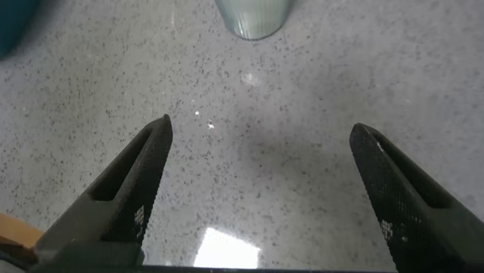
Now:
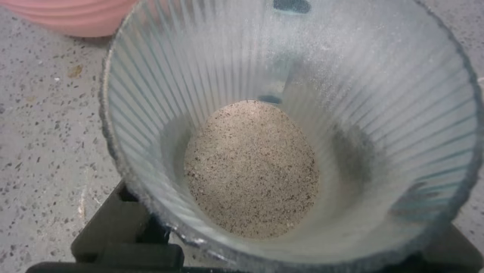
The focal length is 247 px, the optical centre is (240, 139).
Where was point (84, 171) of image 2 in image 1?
[171, 4]
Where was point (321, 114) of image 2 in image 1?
out of view
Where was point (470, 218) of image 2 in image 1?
[390, 14]
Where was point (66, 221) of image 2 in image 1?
[166, 27]
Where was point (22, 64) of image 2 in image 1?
out of view
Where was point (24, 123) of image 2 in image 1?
out of view
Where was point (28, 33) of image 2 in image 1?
out of view
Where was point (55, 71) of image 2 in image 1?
out of view
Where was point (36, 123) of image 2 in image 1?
out of view
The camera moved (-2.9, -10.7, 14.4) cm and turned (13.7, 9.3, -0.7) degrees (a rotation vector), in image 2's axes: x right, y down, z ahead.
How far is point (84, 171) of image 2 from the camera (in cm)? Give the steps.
Same point in image 1: (171, 4)
Lens distortion: small
With the camera's turn undone = (171, 4) rotated by (-13.7, -9.3, 0.7) degrees = (136, 67)
Shift in y = 67 - 171 = -104 px
Pixels from centre = 67 - 139 = -72 px
Depth = (focal length × move down - pixels from centre × move ahead) / shift = (247 × (-10.7) - (-72) × 14.4) / (-104) = (-2642.9 - (-1036.8)) / (-104) = -1606.1 / (-104) = 15.4 cm
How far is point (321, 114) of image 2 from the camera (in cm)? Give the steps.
Same point in image 1: out of view, so can't triangulate
Depth ≈ 14.0 cm
